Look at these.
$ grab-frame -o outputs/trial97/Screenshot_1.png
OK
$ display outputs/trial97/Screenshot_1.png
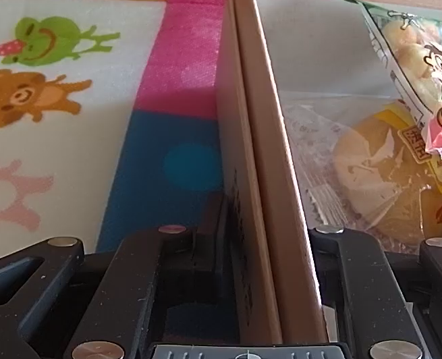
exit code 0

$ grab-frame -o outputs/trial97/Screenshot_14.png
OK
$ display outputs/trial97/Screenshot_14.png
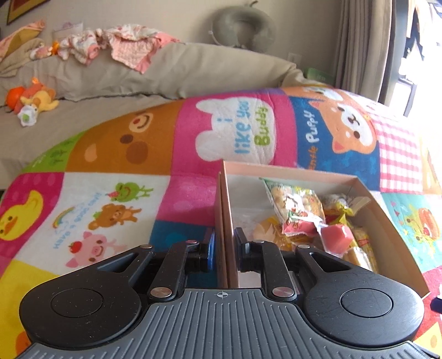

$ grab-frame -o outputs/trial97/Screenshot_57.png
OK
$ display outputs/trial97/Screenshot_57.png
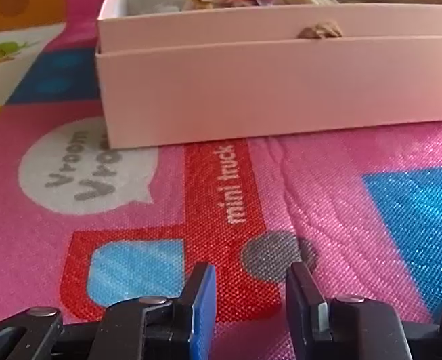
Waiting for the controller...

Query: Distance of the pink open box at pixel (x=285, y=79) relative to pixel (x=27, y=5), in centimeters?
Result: About 34.0 cm.
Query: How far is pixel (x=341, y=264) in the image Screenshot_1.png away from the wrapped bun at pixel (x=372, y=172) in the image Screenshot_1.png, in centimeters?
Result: About 7.5 cm.
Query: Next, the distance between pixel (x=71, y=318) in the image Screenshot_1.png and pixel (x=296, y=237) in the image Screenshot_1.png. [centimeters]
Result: About 4.4 cm.
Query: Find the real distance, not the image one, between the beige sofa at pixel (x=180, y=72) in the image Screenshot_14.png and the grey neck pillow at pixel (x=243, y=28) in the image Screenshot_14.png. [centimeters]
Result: About 42.5 cm.
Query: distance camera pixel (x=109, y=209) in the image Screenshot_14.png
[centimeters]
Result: About 24.8 cm.
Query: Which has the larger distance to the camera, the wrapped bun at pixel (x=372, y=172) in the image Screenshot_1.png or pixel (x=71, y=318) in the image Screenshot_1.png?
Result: The wrapped bun at pixel (x=372, y=172) in the image Screenshot_1.png.
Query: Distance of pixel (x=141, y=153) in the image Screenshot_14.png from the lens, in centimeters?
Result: About 30.4 cm.
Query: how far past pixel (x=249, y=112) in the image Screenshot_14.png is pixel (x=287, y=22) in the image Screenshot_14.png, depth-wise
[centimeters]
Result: About 49.7 cm.
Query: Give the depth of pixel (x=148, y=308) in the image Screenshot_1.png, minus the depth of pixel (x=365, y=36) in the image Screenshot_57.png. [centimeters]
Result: -15.9 cm.
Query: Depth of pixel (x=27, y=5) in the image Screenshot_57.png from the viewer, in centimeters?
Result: About 46.1 cm.
